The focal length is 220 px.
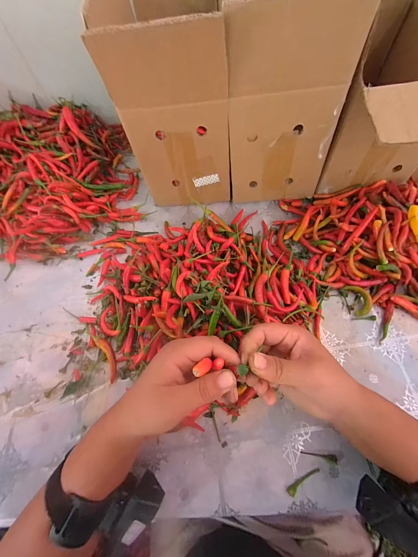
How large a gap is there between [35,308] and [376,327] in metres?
0.52

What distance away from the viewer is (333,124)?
294mm

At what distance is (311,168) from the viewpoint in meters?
0.36

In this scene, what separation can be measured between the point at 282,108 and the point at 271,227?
171 millimetres

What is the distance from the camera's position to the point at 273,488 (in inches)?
9.61

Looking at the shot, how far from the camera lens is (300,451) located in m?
0.26

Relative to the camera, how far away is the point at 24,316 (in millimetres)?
352

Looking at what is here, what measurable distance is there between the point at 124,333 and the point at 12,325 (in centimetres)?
18.5

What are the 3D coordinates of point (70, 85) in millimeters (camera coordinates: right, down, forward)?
(-291, -406, 469)

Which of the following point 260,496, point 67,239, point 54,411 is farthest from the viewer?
point 67,239

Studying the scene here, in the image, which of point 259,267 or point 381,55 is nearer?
point 259,267

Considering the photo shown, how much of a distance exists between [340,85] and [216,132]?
153 millimetres

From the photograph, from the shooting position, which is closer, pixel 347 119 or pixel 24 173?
pixel 347 119

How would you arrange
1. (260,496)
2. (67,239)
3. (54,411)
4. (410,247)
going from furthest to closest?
1. (67,239)
2. (410,247)
3. (54,411)
4. (260,496)

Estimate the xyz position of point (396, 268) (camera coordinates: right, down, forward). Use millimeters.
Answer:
(263, -14, 314)

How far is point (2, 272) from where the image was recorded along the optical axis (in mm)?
393

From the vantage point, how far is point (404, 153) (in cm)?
34.4

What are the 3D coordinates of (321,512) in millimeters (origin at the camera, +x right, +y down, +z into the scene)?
(120, 251, 240)

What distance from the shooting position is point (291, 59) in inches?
9.29

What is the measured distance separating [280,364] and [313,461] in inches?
5.97

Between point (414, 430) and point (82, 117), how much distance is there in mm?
724

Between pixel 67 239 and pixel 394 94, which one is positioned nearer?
pixel 394 94

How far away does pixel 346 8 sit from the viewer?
196 mm
